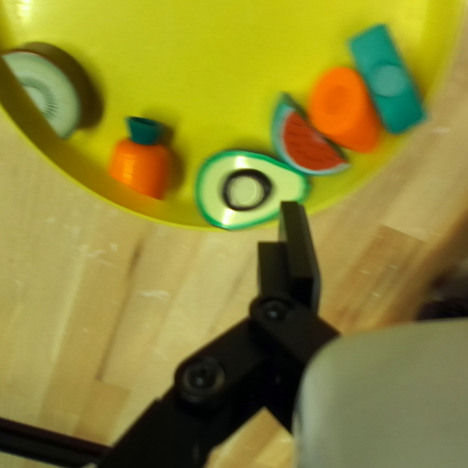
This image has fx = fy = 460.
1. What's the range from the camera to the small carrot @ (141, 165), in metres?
0.257
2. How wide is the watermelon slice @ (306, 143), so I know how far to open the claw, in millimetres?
25
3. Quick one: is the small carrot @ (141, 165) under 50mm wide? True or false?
true
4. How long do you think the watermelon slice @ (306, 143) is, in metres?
0.047
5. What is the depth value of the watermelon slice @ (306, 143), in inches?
10.1
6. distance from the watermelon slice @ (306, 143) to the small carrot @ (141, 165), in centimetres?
9.3
